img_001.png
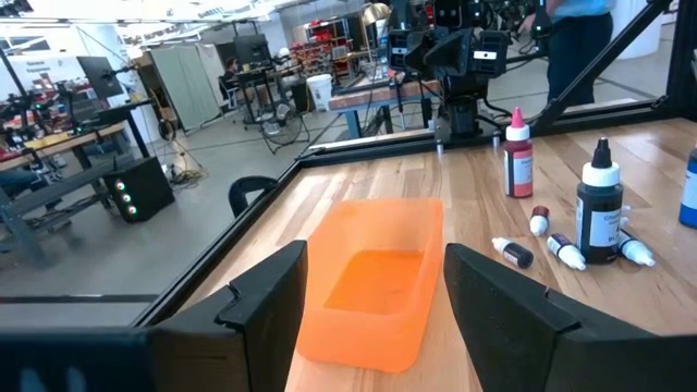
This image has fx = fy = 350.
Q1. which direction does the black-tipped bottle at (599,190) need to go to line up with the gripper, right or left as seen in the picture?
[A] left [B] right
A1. [A]

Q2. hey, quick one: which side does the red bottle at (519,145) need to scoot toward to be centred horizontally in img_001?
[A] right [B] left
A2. [B]

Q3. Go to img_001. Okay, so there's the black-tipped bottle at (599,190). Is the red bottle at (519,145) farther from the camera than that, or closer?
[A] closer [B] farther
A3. [B]

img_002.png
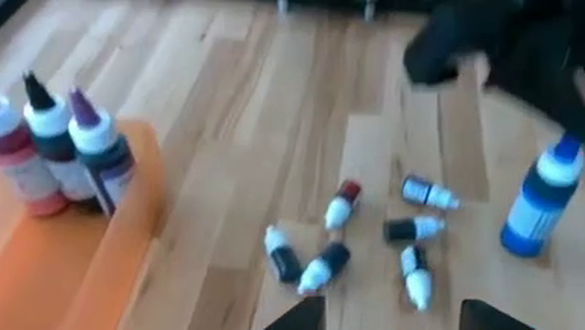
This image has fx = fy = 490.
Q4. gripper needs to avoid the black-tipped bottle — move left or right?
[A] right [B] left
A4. [A]

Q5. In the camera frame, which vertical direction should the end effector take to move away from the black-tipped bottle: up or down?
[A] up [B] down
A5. [B]

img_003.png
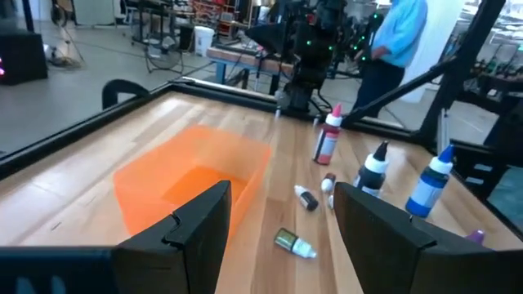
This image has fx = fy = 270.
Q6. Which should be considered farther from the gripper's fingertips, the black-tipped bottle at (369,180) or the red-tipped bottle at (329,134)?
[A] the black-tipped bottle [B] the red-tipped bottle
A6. [B]

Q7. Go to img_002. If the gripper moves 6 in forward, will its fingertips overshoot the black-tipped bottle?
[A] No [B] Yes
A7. [A]

